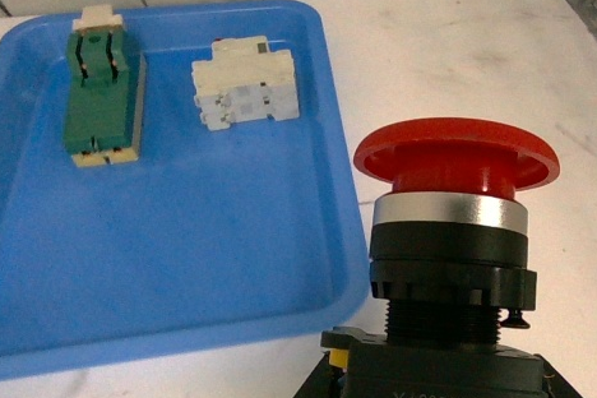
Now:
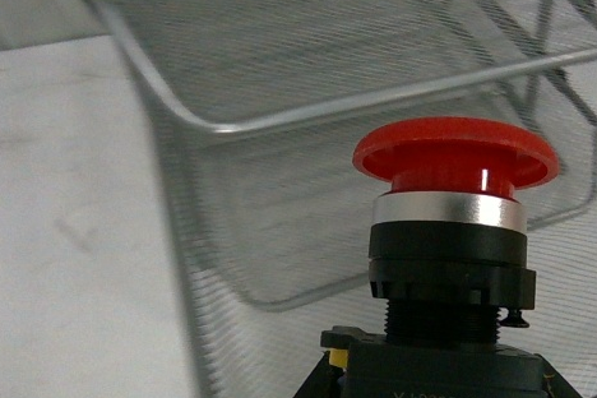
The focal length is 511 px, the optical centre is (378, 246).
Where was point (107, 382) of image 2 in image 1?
hidden
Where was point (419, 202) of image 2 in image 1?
moved
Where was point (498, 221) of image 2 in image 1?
moved
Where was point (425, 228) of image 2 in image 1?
moved
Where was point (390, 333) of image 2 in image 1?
on the gripper
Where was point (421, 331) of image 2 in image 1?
on the gripper
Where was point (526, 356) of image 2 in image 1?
on the gripper
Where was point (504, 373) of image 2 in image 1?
on the gripper
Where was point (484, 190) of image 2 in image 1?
moved
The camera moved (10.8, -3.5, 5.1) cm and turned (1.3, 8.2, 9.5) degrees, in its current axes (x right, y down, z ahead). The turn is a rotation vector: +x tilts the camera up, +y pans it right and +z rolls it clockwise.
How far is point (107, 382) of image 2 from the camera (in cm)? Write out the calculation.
Match in image 1: hidden, so can't triangulate
Estimated depth ≈ 27.4 cm
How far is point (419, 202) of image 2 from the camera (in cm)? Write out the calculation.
Match in image 1: it moved, so can't triangulate
Estimated depth ≈ 8.3 cm
